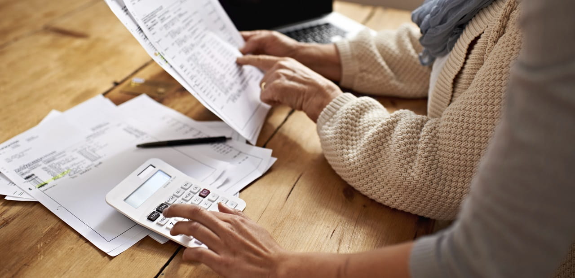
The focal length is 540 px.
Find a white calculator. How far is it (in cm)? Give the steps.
Position in the image: (164, 194)
Endpoints: (108, 193), (245, 206)
Apparent span = sqrt((245 - 108)^2 + (206 - 193)^2) = 138 px
Actual span ≈ 17.8 cm
Distance = focal length * actual span / apparent span = 540 * 17.8 / 138 = 69.7 cm
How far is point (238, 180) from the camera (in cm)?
74.5
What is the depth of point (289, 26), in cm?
111.5
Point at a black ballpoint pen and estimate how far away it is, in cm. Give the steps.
Position in the image: (185, 142)
Endpoints: (135, 145), (230, 138)
Apparent span = sqrt((230 - 135)^2 + (145 - 138)^2) = 95 px
Actual span ≈ 14.1 cm
Distance = focal length * actual span / apparent span = 540 * 14.1 / 95 = 80.1 cm
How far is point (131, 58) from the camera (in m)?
1.039
